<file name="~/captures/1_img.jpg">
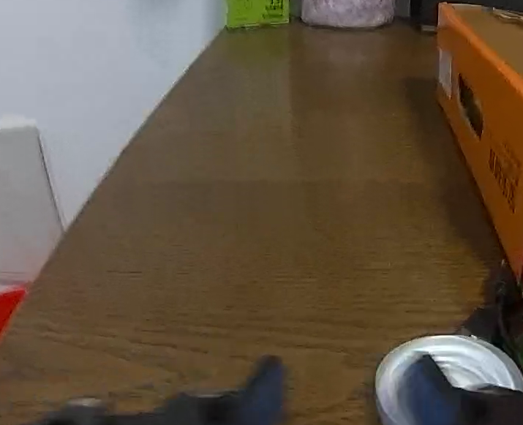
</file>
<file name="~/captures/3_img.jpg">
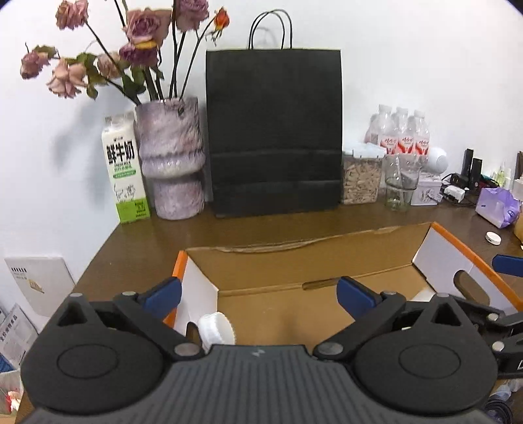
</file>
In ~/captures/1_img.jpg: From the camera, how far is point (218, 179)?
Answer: 11.9 inches
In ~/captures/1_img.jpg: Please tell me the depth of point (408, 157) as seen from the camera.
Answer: 12.2 inches
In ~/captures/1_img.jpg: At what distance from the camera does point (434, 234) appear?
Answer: 9.5 inches
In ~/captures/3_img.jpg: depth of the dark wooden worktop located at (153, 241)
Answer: 16.3 inches
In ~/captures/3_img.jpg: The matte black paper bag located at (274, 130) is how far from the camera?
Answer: 17.0 inches
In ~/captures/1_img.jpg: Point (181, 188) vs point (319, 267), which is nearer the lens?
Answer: point (319, 267)
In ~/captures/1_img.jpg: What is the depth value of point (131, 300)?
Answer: 8.7 inches
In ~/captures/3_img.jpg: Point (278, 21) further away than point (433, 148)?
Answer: no
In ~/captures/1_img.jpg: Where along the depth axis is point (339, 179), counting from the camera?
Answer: 11.5 inches
